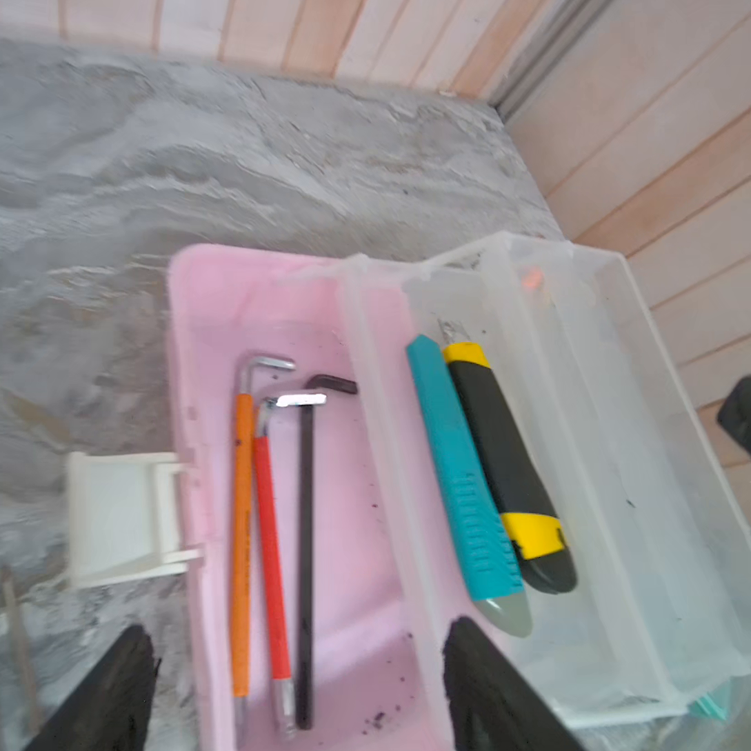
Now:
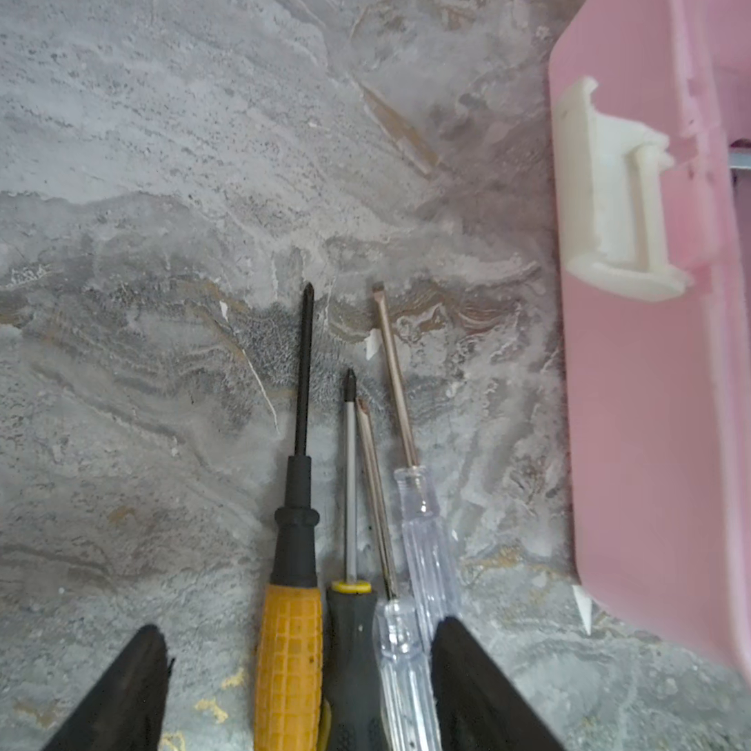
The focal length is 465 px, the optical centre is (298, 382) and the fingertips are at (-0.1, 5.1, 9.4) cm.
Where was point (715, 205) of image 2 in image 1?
[202, 503]
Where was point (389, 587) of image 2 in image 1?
out of view
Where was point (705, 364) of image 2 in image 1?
[204, 620]
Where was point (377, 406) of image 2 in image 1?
[10, 677]
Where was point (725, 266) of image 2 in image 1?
[213, 544]
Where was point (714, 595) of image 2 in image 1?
out of view
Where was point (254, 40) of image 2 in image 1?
out of view
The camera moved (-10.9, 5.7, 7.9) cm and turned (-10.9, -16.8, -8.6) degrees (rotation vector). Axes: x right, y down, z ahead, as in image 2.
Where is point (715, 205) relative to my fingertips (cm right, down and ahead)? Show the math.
In image 1: (202, 503)
Lens distortion: small
With the camera's turn undone = (202, 503) rotated by (10.9, 16.8, 8.6) degrees = (331, 405)
Parallax in x = 331 - 715 = -384 px
Pixels from centre = 331 - 298 = 33 px
Depth = (focal length · move right - pixels from centre · move ahead) / parallax = (465 · (-10.9) - 33 · 7.9) / (-384) = (-5068.5 - 260.7) / (-384) = -5329.2 / (-384) = 13.9 cm
Right of the camera ≈ 12.5 cm
Down from the camera ≈ -5.0 cm
Offset = (right, down, depth) - fingertips = (12.5, -5.0, 13.9) - (-0.1, 5.1, 9.4) = (12.6, -10.1, 4.5) cm
Would closing now pinch that exact spot? no
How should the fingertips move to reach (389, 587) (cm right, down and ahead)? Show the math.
In image 1: out of view, so can't triangulate
Depth ≈ 17.1 cm
Right of the camera ≈ 3.4 cm
Down from the camera ≈ 7.0 cm
Offset = (right, down, depth) - fingertips = (3.4, 7.0, 17.1) - (-0.1, 5.1, 9.4) = (3.5, 1.9, 7.7) cm
Would closing now pinch that exact spot? no
